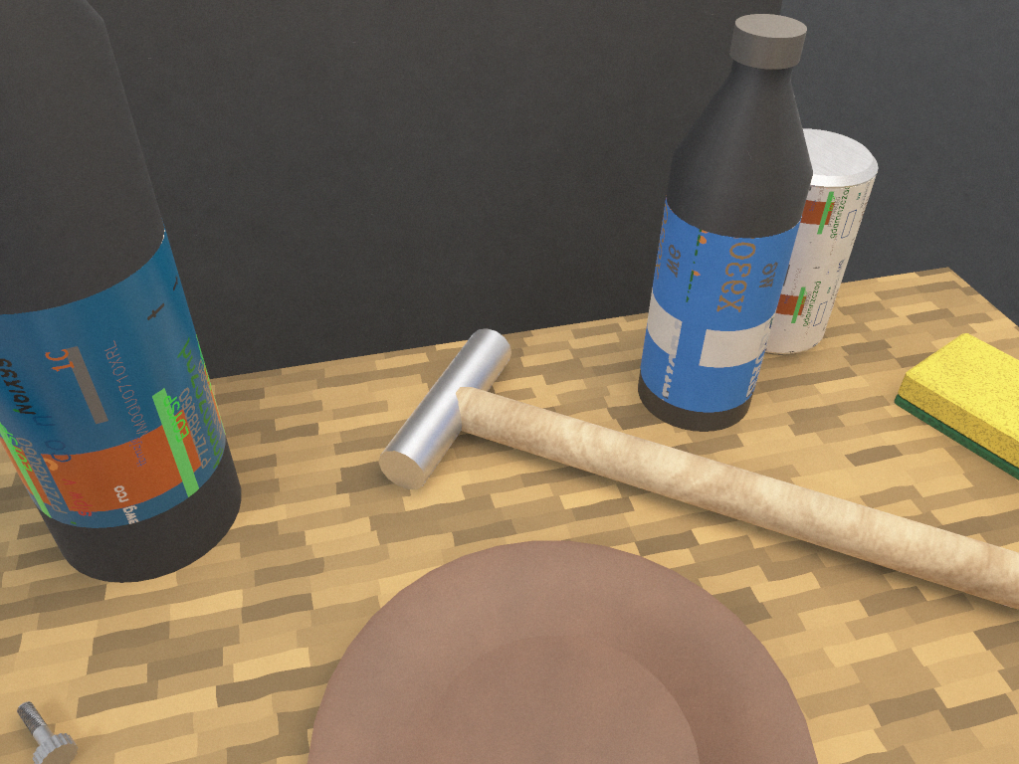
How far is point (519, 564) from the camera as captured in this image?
1.263ft

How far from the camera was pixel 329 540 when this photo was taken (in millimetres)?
413

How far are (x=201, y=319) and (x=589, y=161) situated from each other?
1.345 feet

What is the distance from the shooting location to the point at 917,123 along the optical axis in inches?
107.88

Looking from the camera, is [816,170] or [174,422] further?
[816,170]

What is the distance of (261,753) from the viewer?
334 millimetres

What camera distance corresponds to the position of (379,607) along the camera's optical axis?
0.385m

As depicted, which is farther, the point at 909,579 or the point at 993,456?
the point at 993,456

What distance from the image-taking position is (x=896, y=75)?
3051mm

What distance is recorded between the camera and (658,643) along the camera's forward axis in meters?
0.363

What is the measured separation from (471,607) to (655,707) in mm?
88

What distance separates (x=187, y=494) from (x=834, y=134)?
39.6 centimetres

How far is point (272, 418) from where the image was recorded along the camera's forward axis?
1.566ft

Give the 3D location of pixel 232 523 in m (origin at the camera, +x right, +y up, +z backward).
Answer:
(-0.138, -0.070, -0.419)

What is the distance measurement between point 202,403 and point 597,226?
57.8cm

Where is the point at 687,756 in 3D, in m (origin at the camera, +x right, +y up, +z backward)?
(0.070, -0.147, -0.331)

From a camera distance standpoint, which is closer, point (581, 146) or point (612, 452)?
point (612, 452)

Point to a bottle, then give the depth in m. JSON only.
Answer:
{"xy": [727, 235], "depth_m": 0.391}
